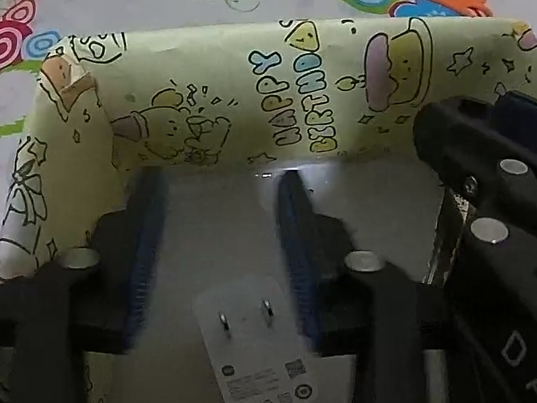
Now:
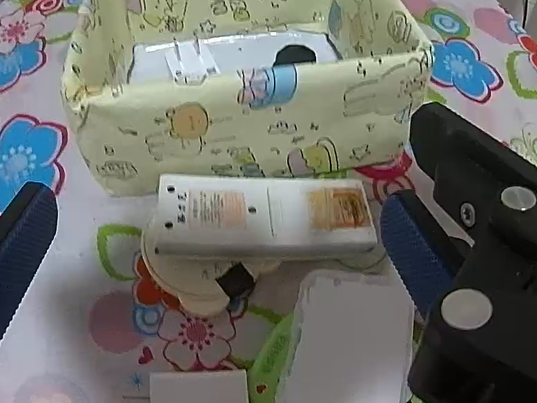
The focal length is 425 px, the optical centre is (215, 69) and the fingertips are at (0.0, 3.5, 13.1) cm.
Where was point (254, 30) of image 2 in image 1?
[338, 159]
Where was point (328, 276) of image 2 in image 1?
out of view
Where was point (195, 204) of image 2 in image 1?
out of view
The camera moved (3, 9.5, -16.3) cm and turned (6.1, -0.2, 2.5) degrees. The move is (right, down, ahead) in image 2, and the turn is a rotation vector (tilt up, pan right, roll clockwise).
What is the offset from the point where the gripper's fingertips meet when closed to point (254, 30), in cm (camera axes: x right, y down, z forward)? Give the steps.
Same point in image 1: (338, 159)
Lens distortion: small
Corrected for the turn = (338, 159) rotated by (-6.1, 0.2, -2.5) degrees = (348, 202)
Parallax in y = 202 - 30 = 172 px
Pixels from centre = 202 - 69 = 133 px
Depth = (focal length * move down - pixels from centre * move ahead) / parallax = (425 * 9.5 - 133 * (-16.3)) / 172 = (4037.5 - (-2167.9)) / 172 = 6205.4 / 172 = 36.1 cm
Right of the camera = (x - centre x) * depth / focal length = (254 - 215) * 36.1 / 425 = 3.3 cm
Down from the camera = (y - centre y) * depth / focal length = (30 - 69) * 36.1 / 425 = -3.3 cm
Offset = (right, down, depth) - fingertips = (3.3, -3.3, 36.1) - (0.0, 3.5, 13.1) = (3.3, -6.8, 23.0) cm
Would the fingertips close on that exact spot? no
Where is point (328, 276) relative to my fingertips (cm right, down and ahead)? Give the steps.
Same point in image 1: out of view, so can't triangulate
Depth: about 18.1 cm
Right of the camera: about 5.4 cm
Down from the camera: about 9.9 cm
Offset = (right, down, depth) - fingertips = (5.4, 9.9, 18.1) - (0.0, 3.5, 13.1) = (5.4, 6.4, 5.0) cm
Would the fingertips close on that exact spot? no
